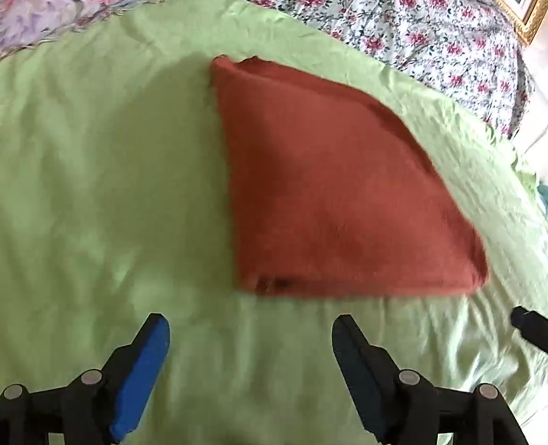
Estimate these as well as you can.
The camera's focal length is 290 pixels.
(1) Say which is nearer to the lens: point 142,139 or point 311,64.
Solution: point 142,139
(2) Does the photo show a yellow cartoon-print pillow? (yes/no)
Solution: No.
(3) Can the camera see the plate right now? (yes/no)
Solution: No.
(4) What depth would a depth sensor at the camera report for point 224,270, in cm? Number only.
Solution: 16.8
